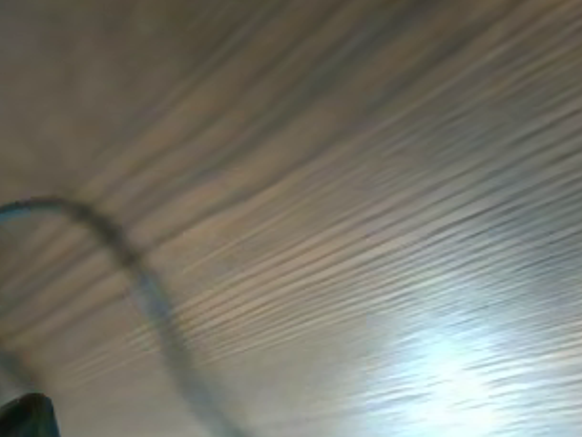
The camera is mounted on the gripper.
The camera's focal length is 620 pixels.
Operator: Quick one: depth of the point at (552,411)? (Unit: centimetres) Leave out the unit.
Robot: 14.3
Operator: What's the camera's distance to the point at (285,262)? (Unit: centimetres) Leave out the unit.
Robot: 16.7
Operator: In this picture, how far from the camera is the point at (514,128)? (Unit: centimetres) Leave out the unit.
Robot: 10.8
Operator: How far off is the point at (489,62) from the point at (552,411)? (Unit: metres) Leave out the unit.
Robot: 0.088
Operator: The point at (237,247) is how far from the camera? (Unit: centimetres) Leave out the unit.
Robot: 17.5
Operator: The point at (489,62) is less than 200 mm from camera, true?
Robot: Yes.
